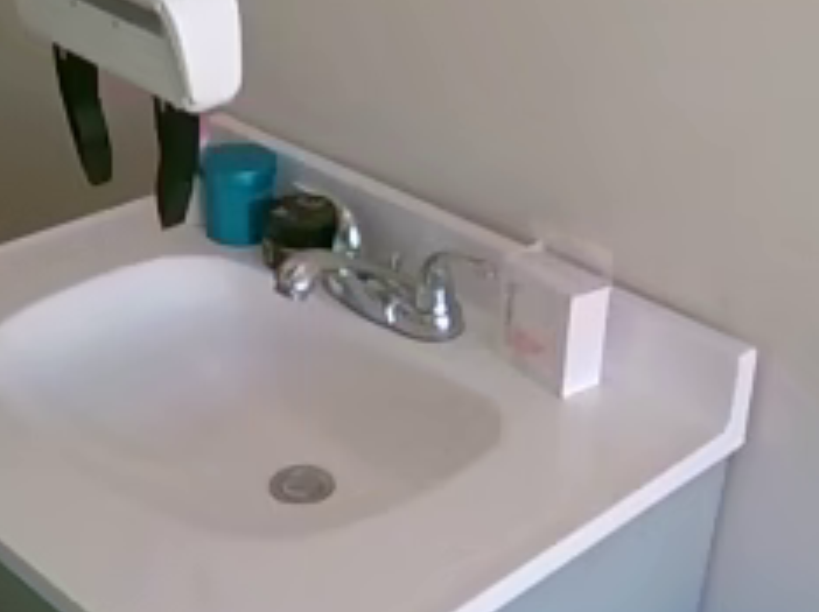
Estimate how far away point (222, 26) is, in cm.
79.6
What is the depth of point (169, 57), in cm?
80.3
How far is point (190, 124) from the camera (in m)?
0.859
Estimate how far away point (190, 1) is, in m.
0.779
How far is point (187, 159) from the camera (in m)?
0.875
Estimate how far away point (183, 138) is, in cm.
86.2
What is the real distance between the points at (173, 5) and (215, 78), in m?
0.049
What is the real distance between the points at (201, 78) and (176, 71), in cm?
1.6
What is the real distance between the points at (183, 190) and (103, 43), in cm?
10.1
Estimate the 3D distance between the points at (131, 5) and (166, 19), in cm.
4.9
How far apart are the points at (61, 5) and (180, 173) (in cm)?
12.7
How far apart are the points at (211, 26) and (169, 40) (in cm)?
2.6
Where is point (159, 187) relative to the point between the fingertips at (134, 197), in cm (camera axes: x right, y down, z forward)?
2.7, 0.3, -4.7
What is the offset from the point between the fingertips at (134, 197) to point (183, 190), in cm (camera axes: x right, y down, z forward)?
4.1, 0.4, -3.9
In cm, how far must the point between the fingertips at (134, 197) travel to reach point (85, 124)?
5.8
